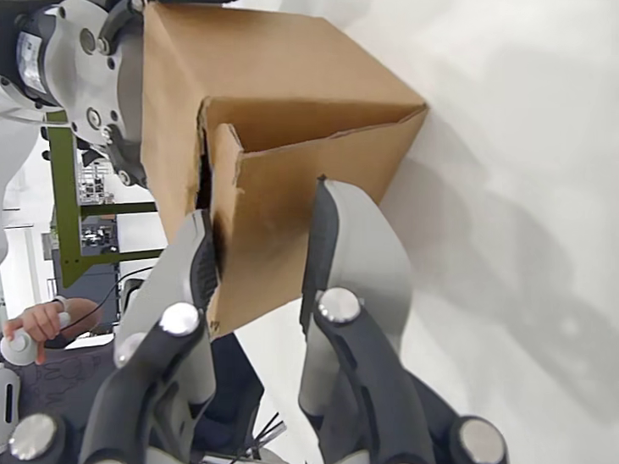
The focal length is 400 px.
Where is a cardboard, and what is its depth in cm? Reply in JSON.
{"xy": [257, 105], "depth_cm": 11.0}
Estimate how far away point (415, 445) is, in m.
0.064
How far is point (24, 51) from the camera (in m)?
0.207
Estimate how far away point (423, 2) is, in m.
0.135
